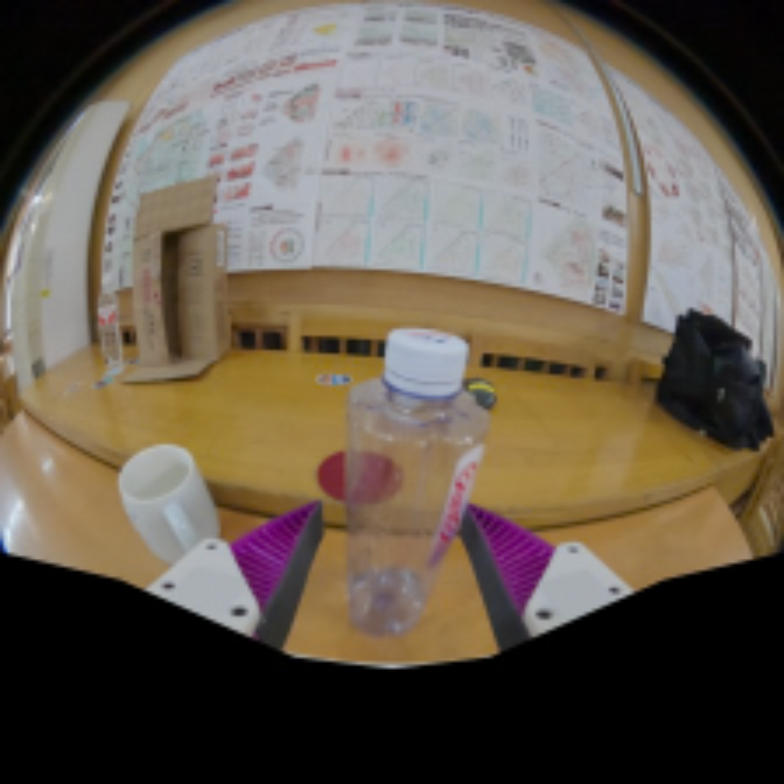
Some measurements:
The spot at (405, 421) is 15 centimeters above the work surface.
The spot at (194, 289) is 16 centimeters above the work surface.
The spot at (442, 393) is 17 centimeters above the work surface.
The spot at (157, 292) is 17 centimeters above the work surface.
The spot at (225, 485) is 0 centimeters above the work surface.
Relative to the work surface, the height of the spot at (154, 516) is 4 centimeters.
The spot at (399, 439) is 15 centimeters above the work surface.
